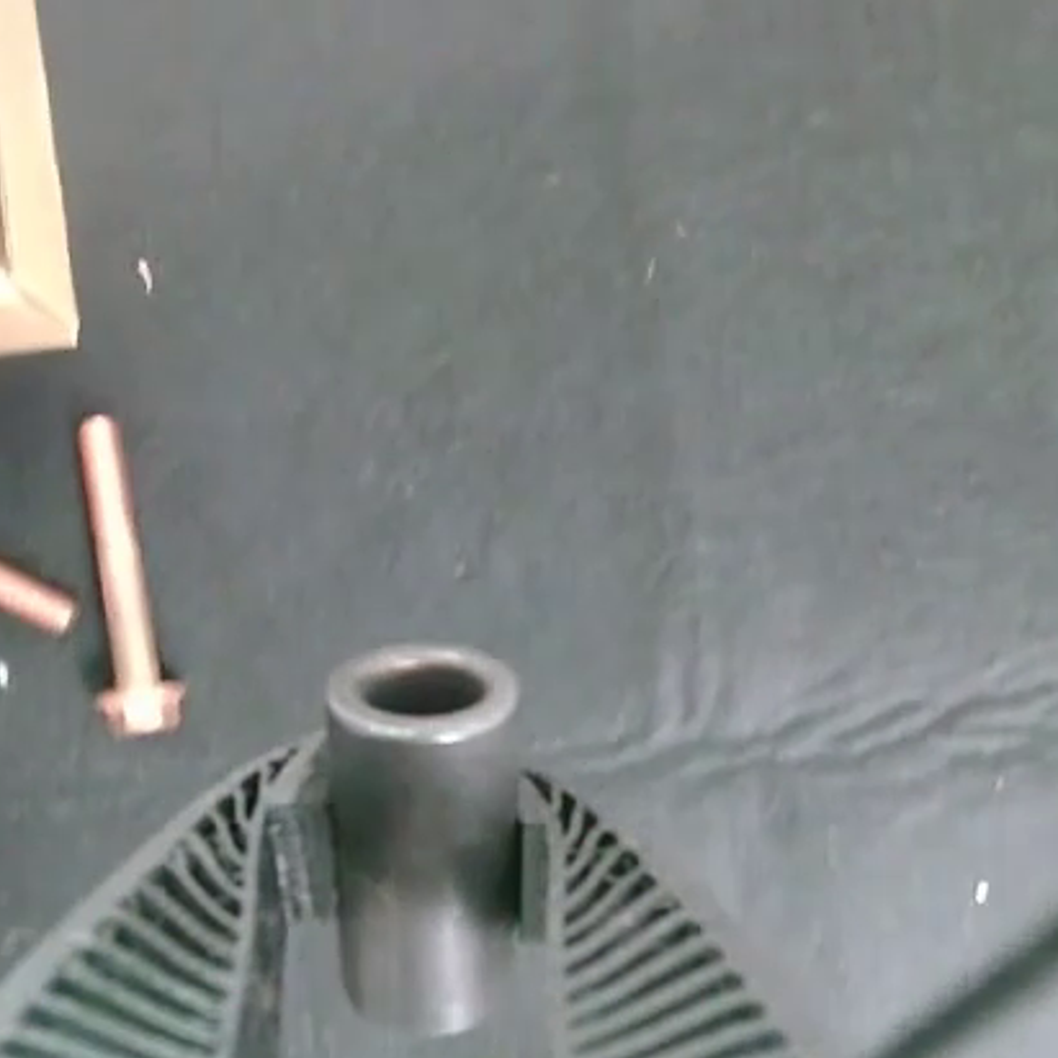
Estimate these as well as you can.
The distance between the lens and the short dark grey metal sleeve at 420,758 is 11.2 cm.
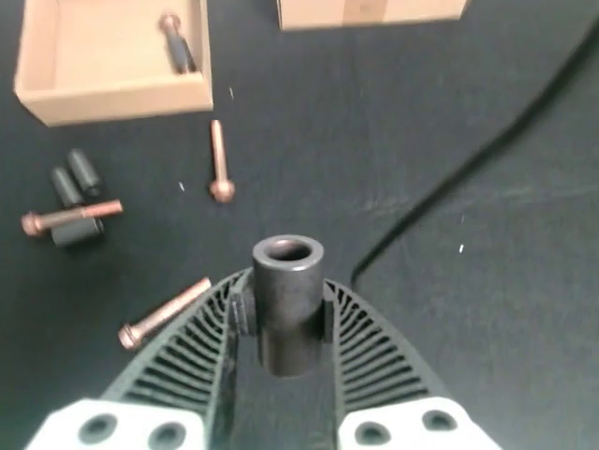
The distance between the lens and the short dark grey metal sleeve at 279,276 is 11.3 cm.
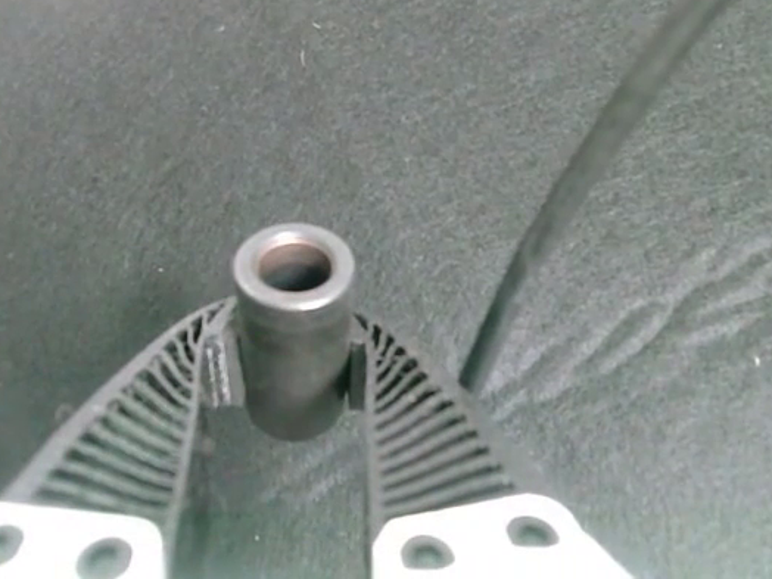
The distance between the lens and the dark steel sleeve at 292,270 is 11.7 cm.
